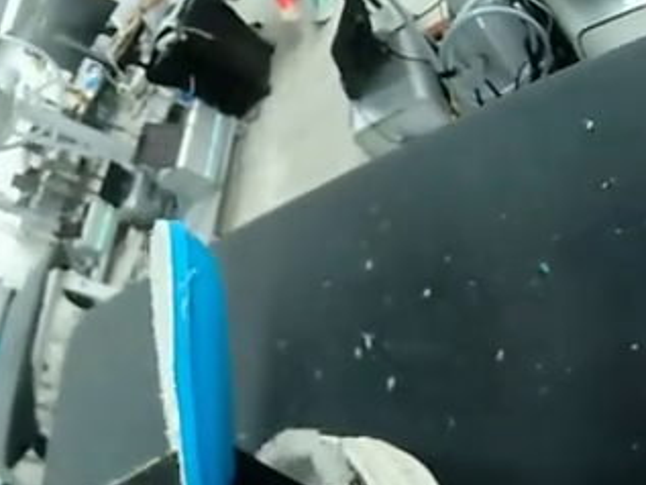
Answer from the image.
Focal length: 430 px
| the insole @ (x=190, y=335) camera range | 0.085 m |
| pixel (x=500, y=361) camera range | 0.147 m |
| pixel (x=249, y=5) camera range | 2.905 m |
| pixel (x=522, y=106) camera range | 0.181 m |
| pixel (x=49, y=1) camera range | 1.524 m |
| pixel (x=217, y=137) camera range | 1.960 m |
